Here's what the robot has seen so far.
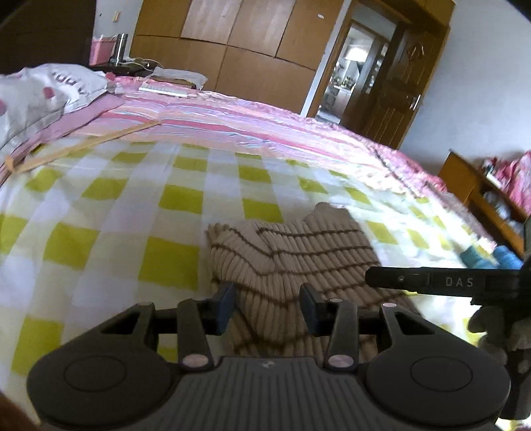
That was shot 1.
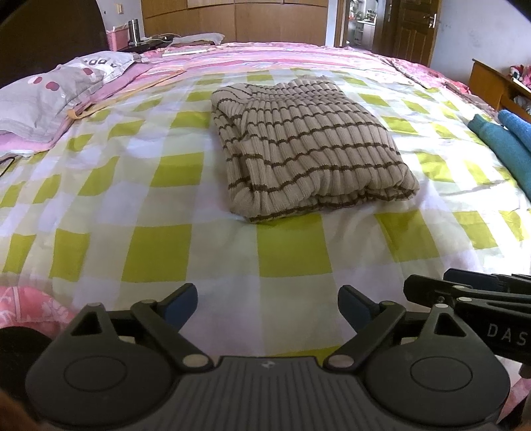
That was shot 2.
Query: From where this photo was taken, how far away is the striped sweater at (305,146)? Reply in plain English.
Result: The distance from the camera to the striped sweater at (305,146) comes out to 21.0 centimetres.
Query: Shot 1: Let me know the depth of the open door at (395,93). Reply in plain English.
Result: Seen from the camera, the open door at (395,93) lies at a depth of 229.9 centimetres.
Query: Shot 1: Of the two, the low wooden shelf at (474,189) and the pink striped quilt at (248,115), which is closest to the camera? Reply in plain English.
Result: Looking at the low wooden shelf at (474,189) and the pink striped quilt at (248,115), the camera sits closer to the pink striped quilt.
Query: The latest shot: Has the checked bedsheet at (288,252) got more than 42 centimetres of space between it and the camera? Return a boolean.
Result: False
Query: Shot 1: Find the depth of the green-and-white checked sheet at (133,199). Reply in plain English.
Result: From the lens, the green-and-white checked sheet at (133,199) is about 27.5 centimetres away.
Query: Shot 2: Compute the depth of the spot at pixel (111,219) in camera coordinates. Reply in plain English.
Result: In camera coordinates, the spot at pixel (111,219) has a depth of 21.2 centimetres.
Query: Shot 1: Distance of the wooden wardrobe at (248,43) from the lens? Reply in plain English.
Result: The wooden wardrobe at (248,43) appears at a camera distance of 167.3 centimetres.
